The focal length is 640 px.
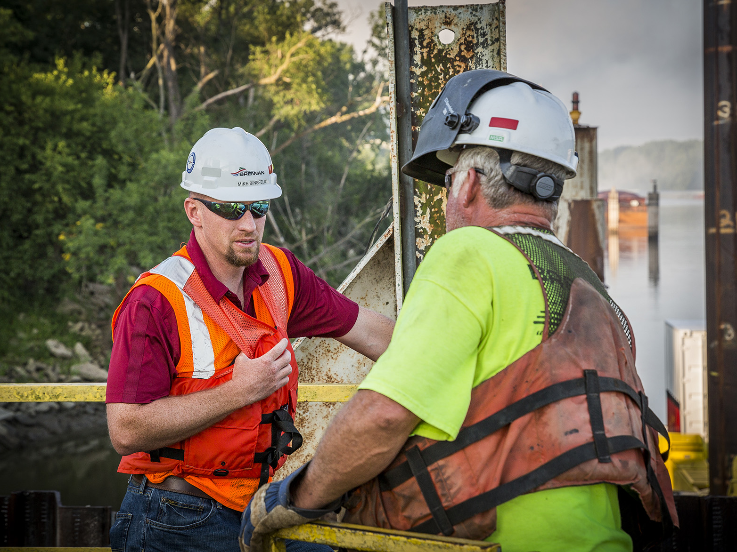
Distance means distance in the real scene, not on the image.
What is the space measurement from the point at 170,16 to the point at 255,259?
2494cm

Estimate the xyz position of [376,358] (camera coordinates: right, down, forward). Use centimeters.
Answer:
(3, 34, 265)

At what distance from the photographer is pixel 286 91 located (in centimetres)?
2262

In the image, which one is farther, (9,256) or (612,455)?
(9,256)

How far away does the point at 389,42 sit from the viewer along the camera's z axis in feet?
9.45

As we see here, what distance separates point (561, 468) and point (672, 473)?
21.7ft

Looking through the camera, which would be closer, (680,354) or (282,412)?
(282,412)

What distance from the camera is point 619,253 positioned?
2398 inches

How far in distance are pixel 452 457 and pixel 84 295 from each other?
2322cm

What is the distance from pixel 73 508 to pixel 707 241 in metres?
5.54

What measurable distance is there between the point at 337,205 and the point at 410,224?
68.9ft

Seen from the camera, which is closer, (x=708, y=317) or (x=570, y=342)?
(x=570, y=342)

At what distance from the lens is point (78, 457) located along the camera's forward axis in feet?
53.0

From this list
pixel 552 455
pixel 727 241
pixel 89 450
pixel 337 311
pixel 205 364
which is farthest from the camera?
pixel 89 450

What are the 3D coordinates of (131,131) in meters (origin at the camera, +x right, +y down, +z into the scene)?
(-7.32, -4.48, 19.72)

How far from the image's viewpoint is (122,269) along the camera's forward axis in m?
19.7

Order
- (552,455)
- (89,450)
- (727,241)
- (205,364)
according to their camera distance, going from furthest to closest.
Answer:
(89,450)
(727,241)
(205,364)
(552,455)

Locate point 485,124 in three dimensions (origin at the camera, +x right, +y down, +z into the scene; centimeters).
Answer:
(30, -39, 164)

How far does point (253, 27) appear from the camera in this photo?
25.1 meters

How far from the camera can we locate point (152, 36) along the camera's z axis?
26.5 meters

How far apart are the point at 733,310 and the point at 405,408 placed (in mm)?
5388

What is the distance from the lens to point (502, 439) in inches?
55.9

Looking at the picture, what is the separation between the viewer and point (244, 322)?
2.10 m
